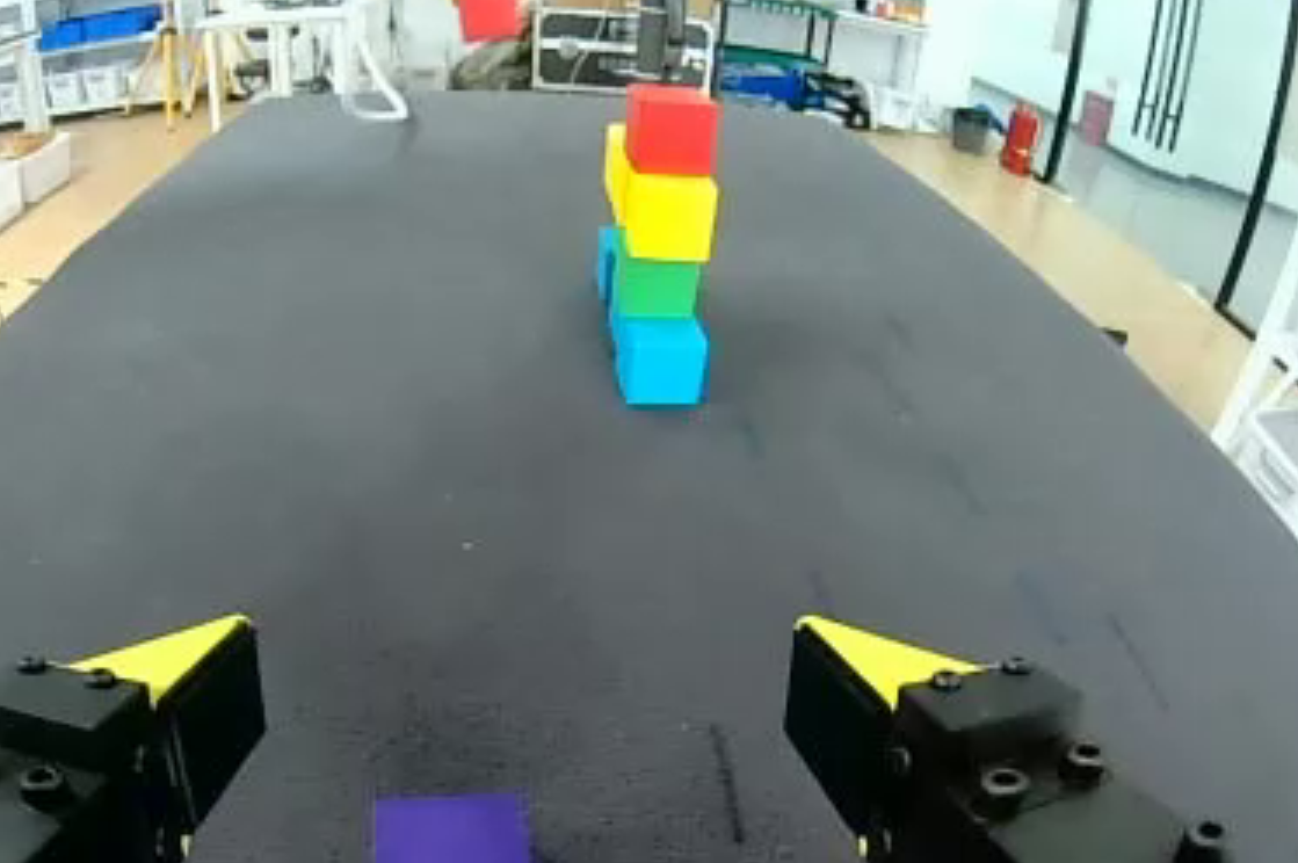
depth at the blue cube seen at <655, 346>:
28.6 centimetres
width (the blue cube seen at <655, 346>):
3.5 centimetres
distance from camera to the red cube seen at <673, 120>:
26.3 centimetres
